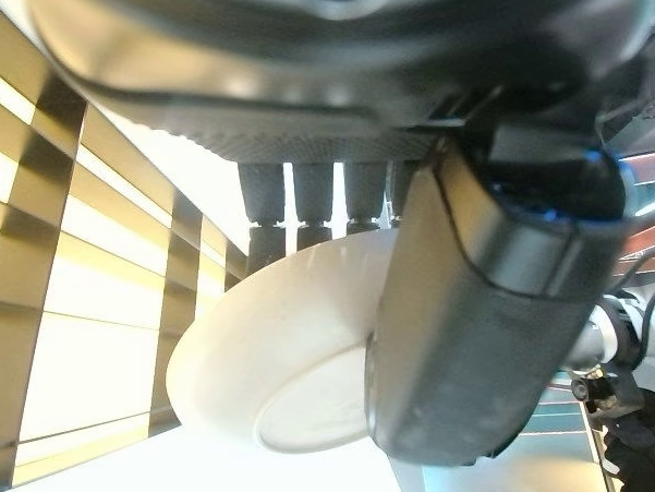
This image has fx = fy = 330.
Judging by eye, pixel x=98, y=79 is 61 millimetres from the camera.
The range from the camera to pixel x=380, y=351 is 85 millimetres.
Looking at pixel x=386, y=243 and pixel x=232, y=403, the one further back is pixel x=232, y=403.
Along the camera's viewing axis, pixel x=87, y=38 is 54 millimetres out.
Taking depth into account, pixel x=386, y=243 and pixel x=232, y=403 are 76 millimetres apart.
